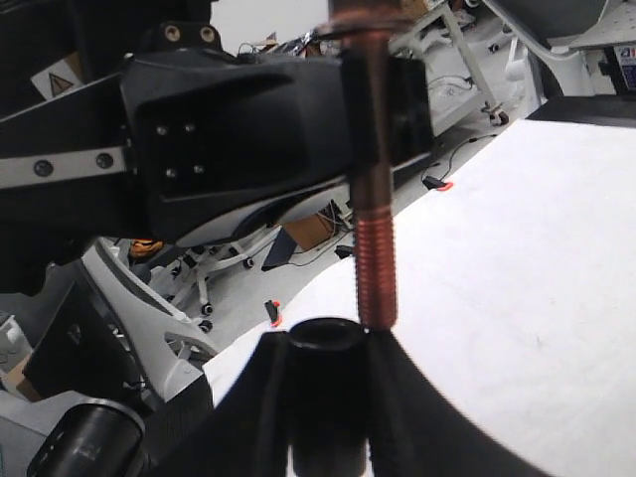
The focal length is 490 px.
Depth order question: does point (x=485, y=55) come after the black sleeve at (x=327, y=398) going away from the camera? (Y/N)
Y
Which of point (x=14, y=168) or point (x=537, y=242) is the shorter distance from the camera? Use a full sentence.
Of point (x=14, y=168) and point (x=537, y=242), the one in front from the camera's view is point (x=14, y=168).
What's the distance from my viewpoint to point (x=422, y=410)? I need it in millimeters. Use a full sentence.
In this image, the depth of point (x=422, y=410) is roughly 80 mm.
Find the depth of point (x=33, y=447). I need it in millimeters. Use a full sentence.
The photo places point (x=33, y=447) at a depth of 400 mm.
am i right that point (x=492, y=132) is further from camera than point (x=530, y=179)
(Y/N)
Y
